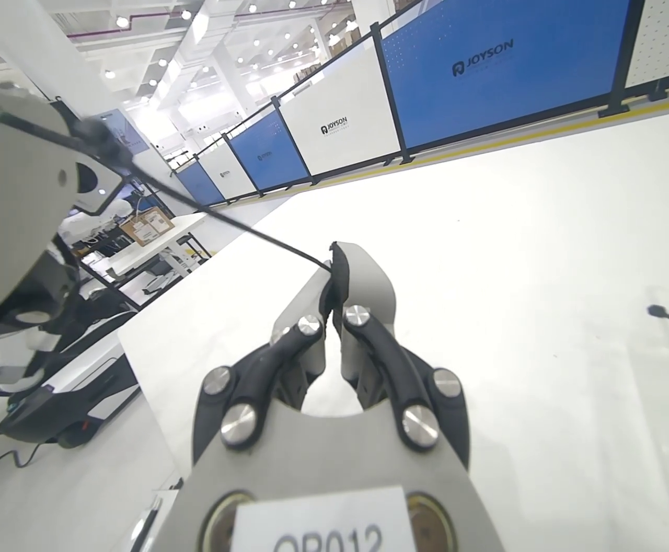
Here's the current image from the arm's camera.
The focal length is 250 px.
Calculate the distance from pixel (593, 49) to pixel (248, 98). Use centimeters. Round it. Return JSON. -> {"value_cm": 623}
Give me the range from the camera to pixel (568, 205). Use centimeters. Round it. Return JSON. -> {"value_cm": 25}
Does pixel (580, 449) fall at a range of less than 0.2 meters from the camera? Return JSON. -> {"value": true}
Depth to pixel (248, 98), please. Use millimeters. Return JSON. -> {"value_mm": 5630}
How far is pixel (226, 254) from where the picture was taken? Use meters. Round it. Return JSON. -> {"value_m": 0.58}
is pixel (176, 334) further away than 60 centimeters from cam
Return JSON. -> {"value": false}
